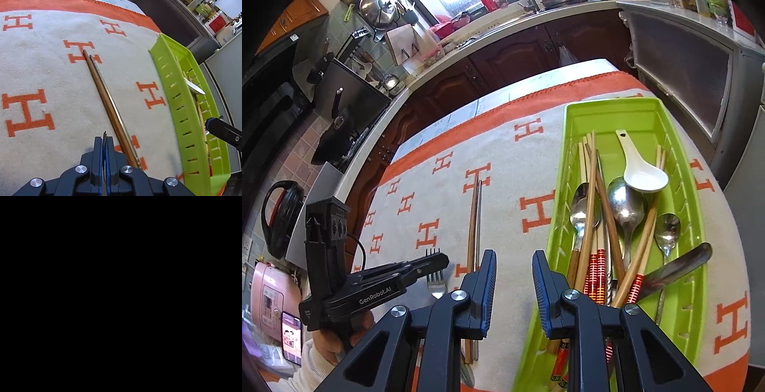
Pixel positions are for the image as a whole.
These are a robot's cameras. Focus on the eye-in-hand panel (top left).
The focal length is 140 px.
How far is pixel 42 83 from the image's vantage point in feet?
0.438

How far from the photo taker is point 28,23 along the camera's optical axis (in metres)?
0.158

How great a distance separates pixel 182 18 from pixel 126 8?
395 millimetres

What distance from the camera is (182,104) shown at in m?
0.206

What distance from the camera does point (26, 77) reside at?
12.6 cm

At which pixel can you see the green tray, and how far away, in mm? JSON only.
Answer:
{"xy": [182, 96], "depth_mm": 206}

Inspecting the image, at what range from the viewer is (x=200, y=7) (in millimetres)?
652

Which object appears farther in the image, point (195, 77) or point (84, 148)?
point (195, 77)

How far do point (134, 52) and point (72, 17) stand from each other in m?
0.126

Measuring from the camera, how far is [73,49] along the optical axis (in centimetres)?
17.7

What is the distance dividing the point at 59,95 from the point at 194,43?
0.660 metres

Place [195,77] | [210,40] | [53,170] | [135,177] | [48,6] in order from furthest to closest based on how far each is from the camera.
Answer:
[210,40]
[195,77]
[48,6]
[53,170]
[135,177]

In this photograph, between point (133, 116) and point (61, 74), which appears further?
point (133, 116)

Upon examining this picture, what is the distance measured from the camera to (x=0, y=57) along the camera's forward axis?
0.381 ft

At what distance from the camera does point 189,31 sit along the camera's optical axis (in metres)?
0.591

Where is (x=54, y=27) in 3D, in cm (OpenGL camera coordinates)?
(-9.5, 10.8, -18.0)

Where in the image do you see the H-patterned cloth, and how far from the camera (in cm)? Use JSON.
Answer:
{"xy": [27, 78], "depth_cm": 12.6}

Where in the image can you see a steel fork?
(105, 134)

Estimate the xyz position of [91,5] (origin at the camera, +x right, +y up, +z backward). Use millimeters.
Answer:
(-58, 206, -264)

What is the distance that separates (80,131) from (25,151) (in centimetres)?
5.8
